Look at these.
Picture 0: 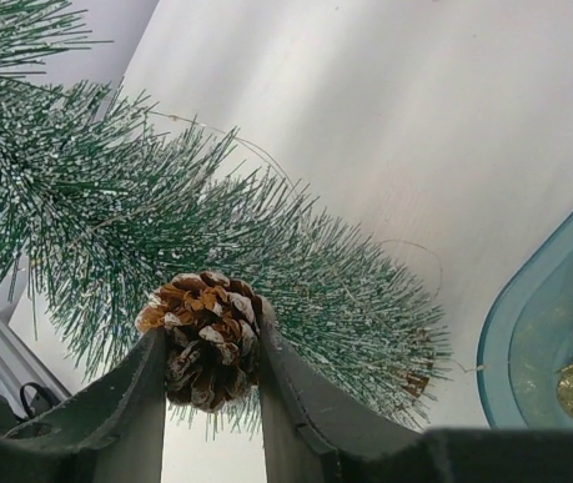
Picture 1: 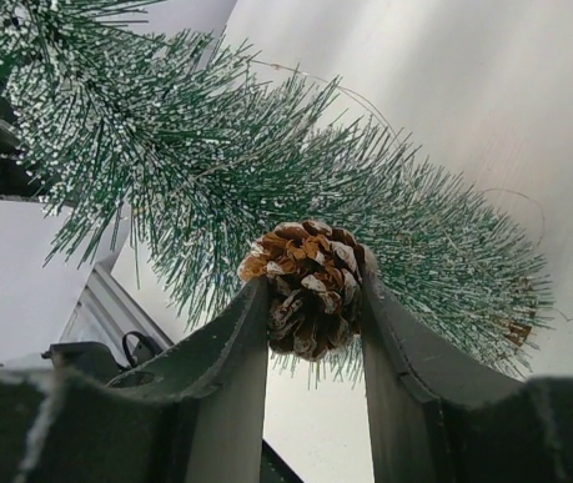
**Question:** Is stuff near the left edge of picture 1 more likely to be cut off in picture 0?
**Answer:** yes

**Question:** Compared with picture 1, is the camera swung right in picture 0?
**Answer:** yes

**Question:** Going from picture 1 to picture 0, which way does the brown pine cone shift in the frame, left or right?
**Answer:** left

